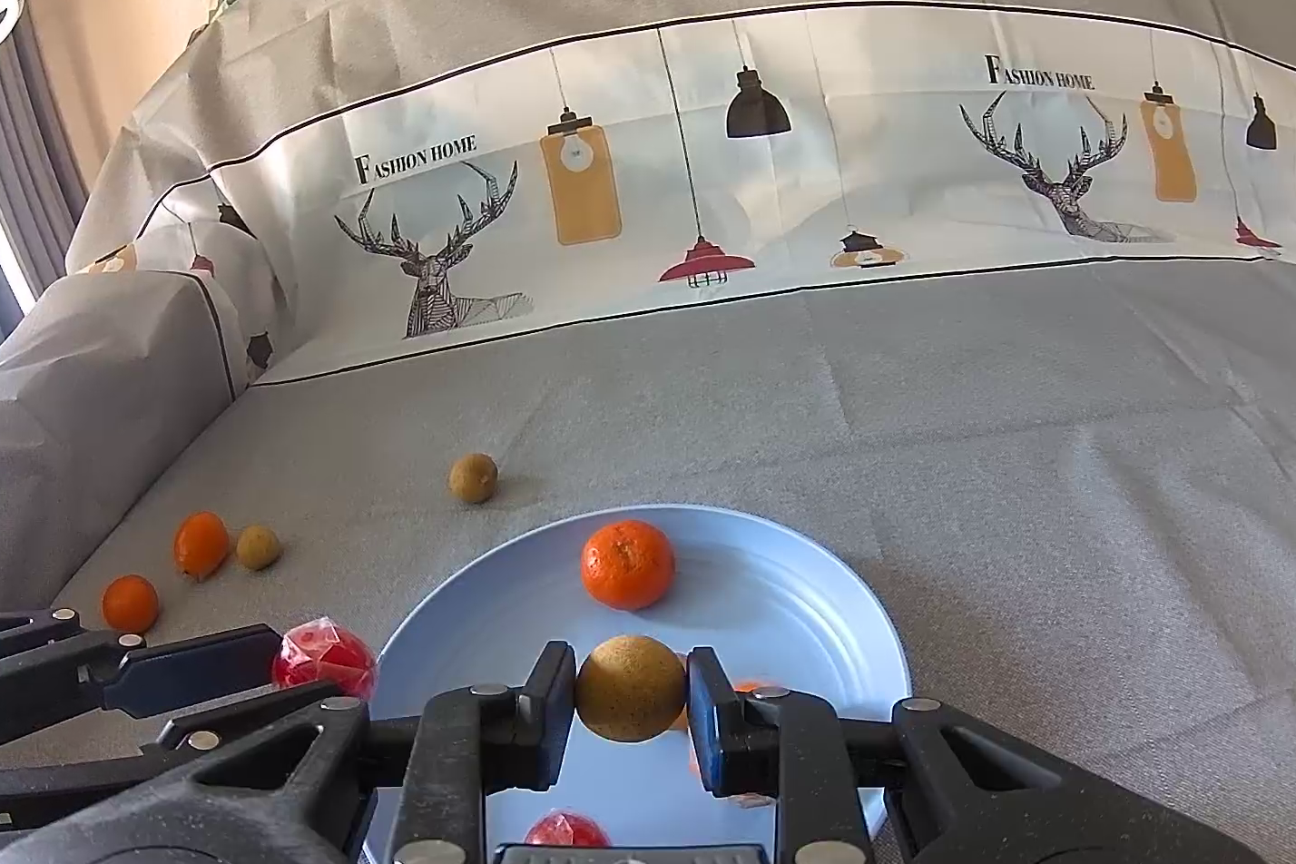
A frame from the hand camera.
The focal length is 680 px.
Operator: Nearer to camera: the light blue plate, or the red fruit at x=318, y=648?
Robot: red fruit
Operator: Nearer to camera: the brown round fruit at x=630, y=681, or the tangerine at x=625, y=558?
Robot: brown round fruit
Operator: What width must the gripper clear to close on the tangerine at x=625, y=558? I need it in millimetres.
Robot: 38
